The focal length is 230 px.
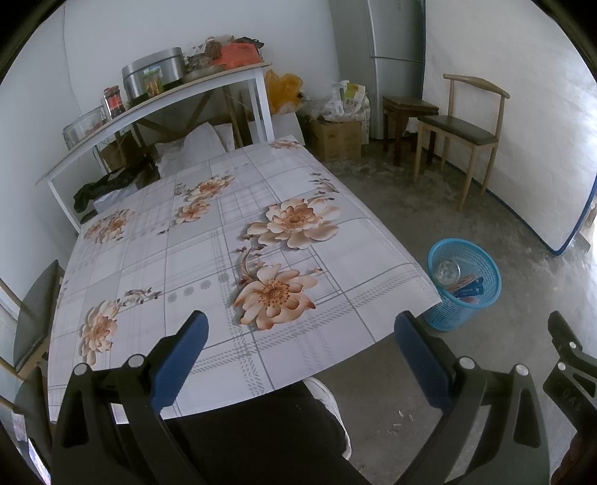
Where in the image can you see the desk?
(157, 261)

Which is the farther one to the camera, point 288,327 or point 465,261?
point 465,261

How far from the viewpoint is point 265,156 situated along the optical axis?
1.708ft

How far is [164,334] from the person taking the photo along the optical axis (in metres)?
0.221

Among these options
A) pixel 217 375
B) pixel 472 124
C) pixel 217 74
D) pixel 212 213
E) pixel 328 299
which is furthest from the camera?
pixel 472 124

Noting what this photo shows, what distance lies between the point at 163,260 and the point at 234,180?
0.231m

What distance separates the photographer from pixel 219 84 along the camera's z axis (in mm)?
638

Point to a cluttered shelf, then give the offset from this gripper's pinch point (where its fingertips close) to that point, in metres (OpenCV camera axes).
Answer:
(149, 108), offset (-0.556, -0.568, 0.467)

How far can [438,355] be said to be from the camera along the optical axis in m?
0.067

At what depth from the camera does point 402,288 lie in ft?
0.746

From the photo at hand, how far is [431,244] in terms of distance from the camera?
0.893 m

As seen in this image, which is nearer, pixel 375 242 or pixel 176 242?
pixel 375 242

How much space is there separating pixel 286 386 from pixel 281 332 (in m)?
0.053

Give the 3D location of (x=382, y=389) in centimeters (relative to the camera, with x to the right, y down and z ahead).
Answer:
(24.0, 39.7, 54.9)

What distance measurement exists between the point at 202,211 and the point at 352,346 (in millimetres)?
339

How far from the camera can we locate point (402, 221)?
101.2 cm

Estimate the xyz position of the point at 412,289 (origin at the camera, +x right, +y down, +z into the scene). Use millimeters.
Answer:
(123, 40, 225)

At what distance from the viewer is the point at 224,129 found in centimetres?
124.8

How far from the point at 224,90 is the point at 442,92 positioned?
156.7 cm
